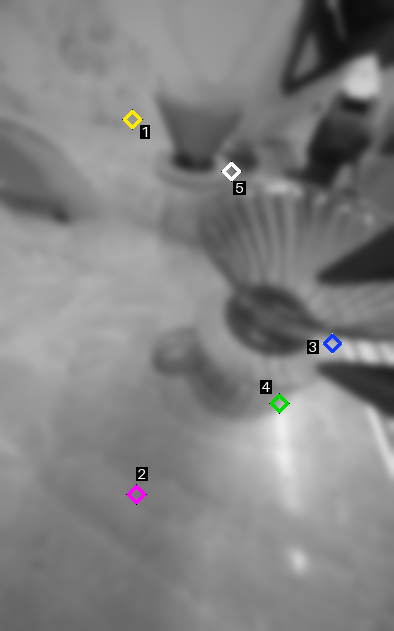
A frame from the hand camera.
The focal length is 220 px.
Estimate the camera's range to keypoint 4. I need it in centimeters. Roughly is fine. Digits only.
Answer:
22
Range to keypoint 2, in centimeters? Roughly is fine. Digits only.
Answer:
18
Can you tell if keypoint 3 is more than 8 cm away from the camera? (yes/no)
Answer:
Yes
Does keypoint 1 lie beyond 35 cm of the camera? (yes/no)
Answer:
Yes
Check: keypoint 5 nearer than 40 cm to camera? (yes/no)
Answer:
Yes
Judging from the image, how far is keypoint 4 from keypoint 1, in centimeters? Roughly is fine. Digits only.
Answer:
82
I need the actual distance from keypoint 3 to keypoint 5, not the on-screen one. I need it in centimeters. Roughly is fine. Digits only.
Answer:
26
